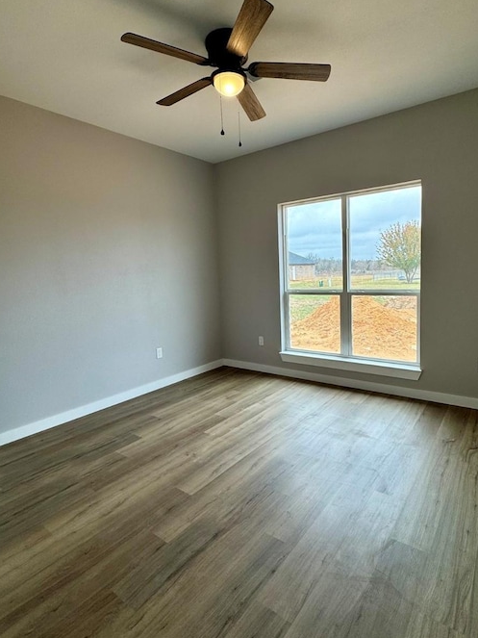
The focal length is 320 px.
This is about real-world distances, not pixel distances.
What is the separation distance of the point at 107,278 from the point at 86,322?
495 millimetres

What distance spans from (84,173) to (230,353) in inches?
110

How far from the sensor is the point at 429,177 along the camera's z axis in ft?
9.16

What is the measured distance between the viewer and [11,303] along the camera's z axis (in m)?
2.84

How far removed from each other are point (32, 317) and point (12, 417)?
2.75 feet

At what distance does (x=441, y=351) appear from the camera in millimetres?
2917

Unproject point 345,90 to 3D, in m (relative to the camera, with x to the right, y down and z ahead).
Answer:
(0.89, -1.90, 2.52)

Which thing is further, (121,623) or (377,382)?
(377,382)

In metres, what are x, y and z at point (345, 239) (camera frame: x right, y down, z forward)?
(1.19, -0.90, 3.43)

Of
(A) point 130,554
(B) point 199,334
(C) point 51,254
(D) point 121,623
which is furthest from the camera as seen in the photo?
(B) point 199,334

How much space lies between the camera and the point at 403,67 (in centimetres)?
220

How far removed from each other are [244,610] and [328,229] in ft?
10.8

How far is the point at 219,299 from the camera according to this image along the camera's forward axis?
15.4 feet

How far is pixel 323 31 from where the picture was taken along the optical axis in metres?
1.87

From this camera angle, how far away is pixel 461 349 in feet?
9.22

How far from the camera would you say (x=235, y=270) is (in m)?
4.45

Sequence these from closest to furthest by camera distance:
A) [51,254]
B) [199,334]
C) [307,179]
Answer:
[51,254] → [307,179] → [199,334]

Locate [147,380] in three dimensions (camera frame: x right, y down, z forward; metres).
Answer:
(-1.03, 0.69, 3.87)

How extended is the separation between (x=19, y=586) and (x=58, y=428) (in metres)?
1.70

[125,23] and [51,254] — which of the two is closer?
[125,23]

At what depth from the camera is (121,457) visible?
8.26 ft

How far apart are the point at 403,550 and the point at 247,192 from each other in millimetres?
3855
